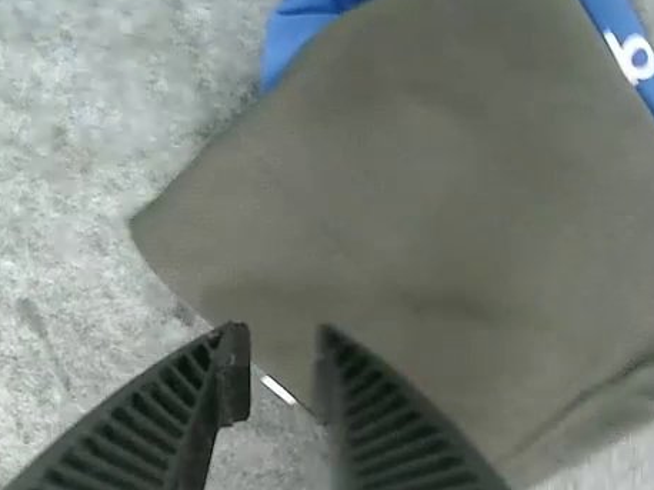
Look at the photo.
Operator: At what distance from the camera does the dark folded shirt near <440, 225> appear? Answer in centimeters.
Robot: The depth is 20.6 centimeters.
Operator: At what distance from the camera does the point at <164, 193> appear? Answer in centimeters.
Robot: The depth is 19.1 centimeters.
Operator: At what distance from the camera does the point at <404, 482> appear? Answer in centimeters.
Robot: The depth is 9.2 centimeters.
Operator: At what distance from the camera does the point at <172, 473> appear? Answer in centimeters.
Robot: The depth is 9.2 centimeters.
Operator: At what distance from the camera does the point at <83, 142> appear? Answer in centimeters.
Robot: The depth is 23.3 centimeters.
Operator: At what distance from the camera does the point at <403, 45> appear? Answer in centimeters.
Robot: The depth is 19.2 centimeters.
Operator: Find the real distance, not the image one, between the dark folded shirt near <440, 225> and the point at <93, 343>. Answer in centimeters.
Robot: roughly 14.4 centimeters
